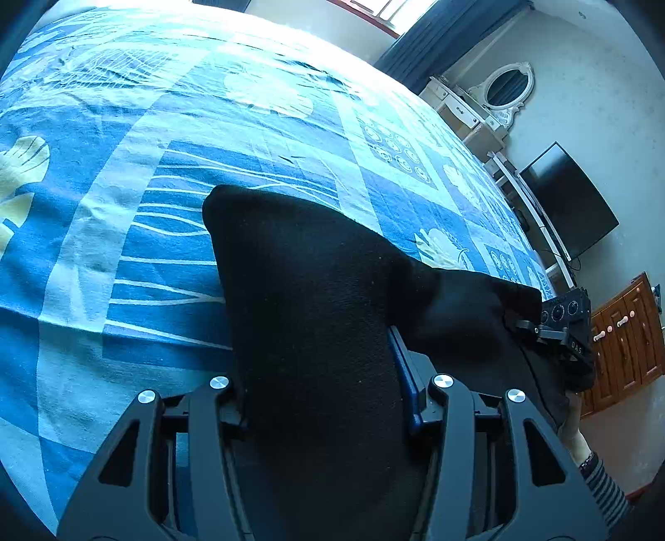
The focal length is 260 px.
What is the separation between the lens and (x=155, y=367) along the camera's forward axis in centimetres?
8.0

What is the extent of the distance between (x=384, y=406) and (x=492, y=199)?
79.2cm

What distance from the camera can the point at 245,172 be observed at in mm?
165

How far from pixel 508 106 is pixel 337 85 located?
2517 mm

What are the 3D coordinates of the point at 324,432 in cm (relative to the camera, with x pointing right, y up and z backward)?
(-0.2, -4.9, -6.6)

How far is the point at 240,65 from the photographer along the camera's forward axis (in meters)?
0.27

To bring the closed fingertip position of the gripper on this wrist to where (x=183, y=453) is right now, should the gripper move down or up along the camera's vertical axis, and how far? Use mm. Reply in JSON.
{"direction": "down", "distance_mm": 34}

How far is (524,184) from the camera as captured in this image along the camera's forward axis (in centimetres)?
150.7

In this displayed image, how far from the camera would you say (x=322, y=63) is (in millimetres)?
491

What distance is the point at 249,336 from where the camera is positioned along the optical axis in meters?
0.08

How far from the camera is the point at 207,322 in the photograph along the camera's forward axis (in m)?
0.10

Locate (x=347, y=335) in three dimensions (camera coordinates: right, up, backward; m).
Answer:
(0.005, -0.023, -0.086)

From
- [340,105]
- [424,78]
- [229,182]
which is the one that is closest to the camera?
[229,182]

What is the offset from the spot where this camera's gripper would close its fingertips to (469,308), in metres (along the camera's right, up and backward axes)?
(0.094, 0.008, -0.025)

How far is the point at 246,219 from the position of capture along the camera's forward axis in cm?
8.9

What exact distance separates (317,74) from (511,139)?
2.38 meters

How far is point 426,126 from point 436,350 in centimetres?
77.1

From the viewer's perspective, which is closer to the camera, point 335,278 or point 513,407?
point 513,407

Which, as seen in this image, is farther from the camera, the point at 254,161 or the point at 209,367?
the point at 254,161

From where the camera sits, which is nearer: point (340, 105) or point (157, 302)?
point (157, 302)

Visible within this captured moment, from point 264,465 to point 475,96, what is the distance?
10.599 feet

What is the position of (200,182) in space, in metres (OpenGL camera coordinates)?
(-0.083, 0.055, -0.140)

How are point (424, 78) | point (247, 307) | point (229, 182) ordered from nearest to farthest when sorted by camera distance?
point (247, 307)
point (229, 182)
point (424, 78)

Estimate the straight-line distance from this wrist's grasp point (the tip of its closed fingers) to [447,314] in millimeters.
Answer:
74

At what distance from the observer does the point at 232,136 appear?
0.18 m

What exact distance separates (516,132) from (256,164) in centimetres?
268.9

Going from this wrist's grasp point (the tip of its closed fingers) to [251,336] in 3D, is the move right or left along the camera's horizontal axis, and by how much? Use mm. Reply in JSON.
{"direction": "left", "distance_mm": 27}
